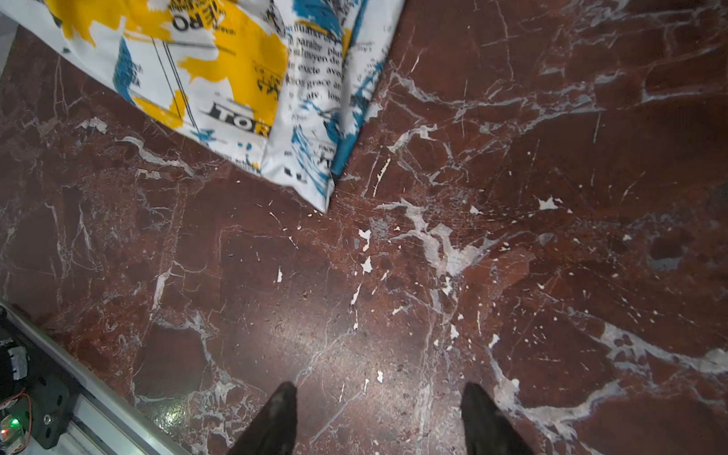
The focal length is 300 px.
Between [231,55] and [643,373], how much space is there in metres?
0.350

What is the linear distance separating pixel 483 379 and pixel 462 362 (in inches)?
0.68

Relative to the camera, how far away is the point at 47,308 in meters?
0.373

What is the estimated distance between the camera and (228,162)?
0.999 ft

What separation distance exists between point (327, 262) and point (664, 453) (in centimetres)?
25.4

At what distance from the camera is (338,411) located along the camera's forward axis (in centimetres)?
25.0

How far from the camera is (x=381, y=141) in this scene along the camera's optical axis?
25.6cm

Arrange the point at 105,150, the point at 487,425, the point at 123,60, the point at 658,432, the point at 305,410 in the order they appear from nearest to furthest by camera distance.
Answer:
the point at 487,425 < the point at 658,432 < the point at 123,60 < the point at 305,410 < the point at 105,150

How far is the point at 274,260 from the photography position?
28.0cm

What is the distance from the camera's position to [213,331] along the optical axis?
29.5cm

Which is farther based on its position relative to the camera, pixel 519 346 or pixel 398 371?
pixel 398 371

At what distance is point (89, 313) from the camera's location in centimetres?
35.0

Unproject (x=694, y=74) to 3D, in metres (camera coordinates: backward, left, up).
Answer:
(-0.189, -0.217, 0.094)

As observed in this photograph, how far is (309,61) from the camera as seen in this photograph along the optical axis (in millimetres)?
232

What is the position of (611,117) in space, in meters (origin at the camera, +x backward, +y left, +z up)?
(-0.202, -0.172, 0.072)

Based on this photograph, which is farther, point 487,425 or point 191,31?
point 191,31

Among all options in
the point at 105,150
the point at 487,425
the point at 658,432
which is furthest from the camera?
the point at 105,150

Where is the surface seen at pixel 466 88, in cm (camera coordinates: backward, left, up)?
(-23.5, -8.2, 10.3)

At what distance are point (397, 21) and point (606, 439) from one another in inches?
12.99

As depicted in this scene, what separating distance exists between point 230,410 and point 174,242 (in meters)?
0.162

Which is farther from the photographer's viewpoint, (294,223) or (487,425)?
(294,223)

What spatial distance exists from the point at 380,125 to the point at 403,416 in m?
0.218

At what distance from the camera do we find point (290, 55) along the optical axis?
0.776ft
